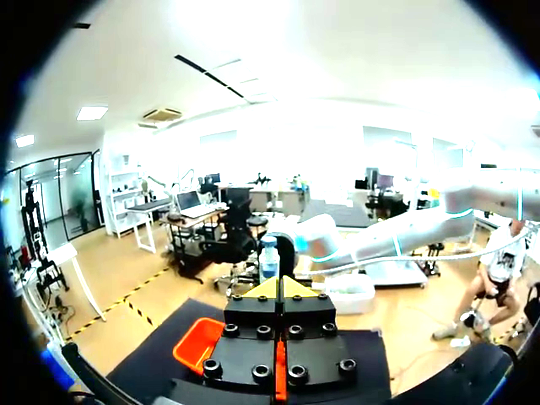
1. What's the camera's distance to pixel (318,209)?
About 1.99 meters
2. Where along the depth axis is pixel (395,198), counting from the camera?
About 3.75 meters
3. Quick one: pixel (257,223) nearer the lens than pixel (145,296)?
Nope
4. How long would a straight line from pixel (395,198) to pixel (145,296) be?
About 5.12 meters
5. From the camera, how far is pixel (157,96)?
About 2.00 meters
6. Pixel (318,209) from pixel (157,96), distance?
About 3.11 meters
